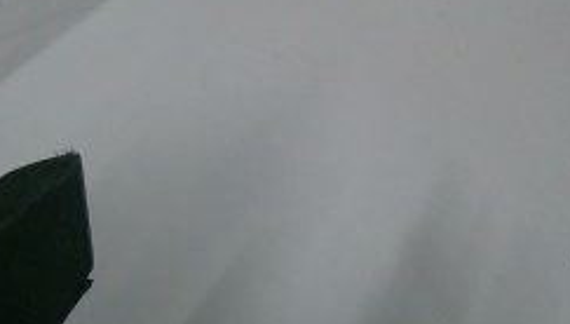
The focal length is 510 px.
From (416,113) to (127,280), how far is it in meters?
0.106

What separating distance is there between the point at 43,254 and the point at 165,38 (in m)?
0.122

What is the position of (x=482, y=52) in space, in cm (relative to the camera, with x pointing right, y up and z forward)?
(7.7, 4.2, 19.5)

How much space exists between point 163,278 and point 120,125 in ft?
0.174

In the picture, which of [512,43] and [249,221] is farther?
[512,43]

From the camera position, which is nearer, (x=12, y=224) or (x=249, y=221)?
(x=12, y=224)

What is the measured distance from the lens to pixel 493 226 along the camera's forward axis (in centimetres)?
15.2

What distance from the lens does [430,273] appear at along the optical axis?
0.142 metres

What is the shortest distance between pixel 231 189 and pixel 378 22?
95 millimetres

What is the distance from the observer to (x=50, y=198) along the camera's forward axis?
0.256 ft

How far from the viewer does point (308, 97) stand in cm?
17.5

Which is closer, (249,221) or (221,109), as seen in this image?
(249,221)

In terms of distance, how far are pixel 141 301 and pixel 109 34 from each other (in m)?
0.101

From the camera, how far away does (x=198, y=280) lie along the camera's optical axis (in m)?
0.136

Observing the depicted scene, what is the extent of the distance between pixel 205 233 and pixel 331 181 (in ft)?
0.135

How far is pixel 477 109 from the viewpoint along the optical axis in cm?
17.8

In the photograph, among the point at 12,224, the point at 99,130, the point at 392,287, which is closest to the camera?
the point at 12,224

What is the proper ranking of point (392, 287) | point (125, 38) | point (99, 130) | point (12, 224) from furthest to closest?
point (125, 38), point (99, 130), point (392, 287), point (12, 224)

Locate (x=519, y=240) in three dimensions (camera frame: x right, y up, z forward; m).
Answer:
(0.069, -0.023, 0.151)

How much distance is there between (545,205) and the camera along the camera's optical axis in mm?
158

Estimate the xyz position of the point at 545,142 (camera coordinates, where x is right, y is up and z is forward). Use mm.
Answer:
(89, 7, 172)

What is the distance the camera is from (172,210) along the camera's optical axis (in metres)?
0.147

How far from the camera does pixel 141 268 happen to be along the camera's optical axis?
5.37 inches
